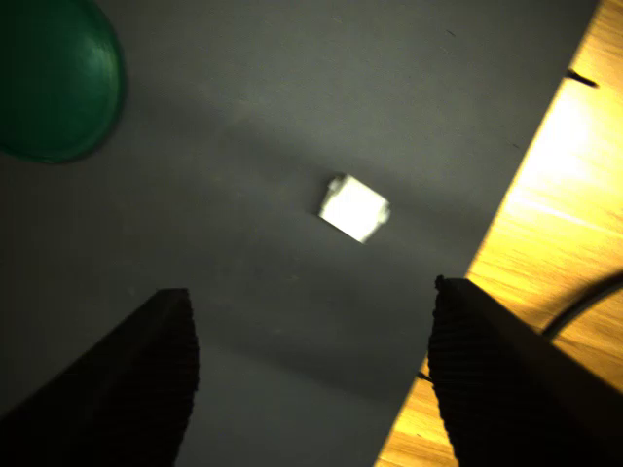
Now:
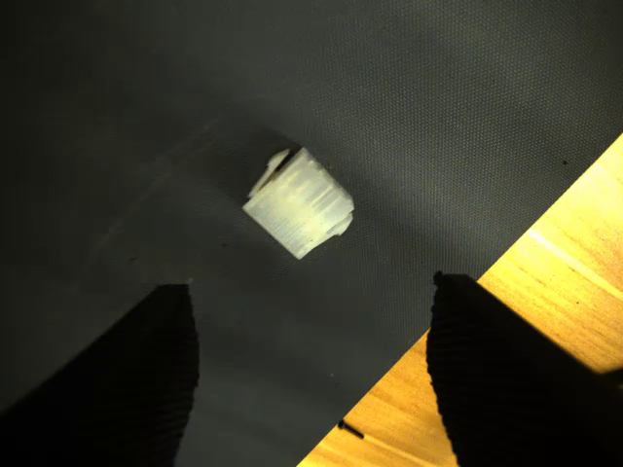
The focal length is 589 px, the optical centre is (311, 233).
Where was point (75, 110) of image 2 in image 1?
[249, 214]
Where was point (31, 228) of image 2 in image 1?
[227, 298]
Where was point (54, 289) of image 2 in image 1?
[244, 340]
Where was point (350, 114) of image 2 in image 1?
[424, 180]
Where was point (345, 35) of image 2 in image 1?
[410, 133]
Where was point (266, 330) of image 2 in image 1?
[394, 345]
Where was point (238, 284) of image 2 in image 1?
[369, 313]
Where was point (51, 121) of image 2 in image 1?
[235, 224]
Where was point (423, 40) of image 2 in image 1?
[461, 125]
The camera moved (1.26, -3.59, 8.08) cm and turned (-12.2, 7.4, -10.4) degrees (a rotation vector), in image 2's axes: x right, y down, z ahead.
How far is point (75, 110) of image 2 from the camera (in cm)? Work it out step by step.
Same point in image 1: (249, 214)
Lens distortion: small
Corrected for the turn = (249, 214) rotated by (12.2, -7.4, 10.4) degrees = (184, 65)
Shift in x = 184 - 75 = 109 px
Pixels from centre = 184 - 311 = -127 px
Depth = (focal length * move right - pixels from centre * move ahead) / shift = (589 * 1.26 - (-127) * 8.08) / 109 = (742.14 - (-1026.16)) / 109 = 1768.3 / 109 = 16.2 cm
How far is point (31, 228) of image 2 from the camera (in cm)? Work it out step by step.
Same point in image 1: (227, 298)
Lens distortion: small
Corrected for the turn = (227, 298) rotated by (12.2, -7.4, 10.4) degrees = (148, 149)
Shift in x = 148 - 31 = 117 px
Pixels from centre = 148 - 311 = -163 px
Depth = (focal length * move right - pixels from centre * move ahead) / shift = (589 * 1.26 - (-163) * 8.08) / 117 = (742.14 - (-1317.04)) / 117 = 2059.18 / 117 = 17.6 cm
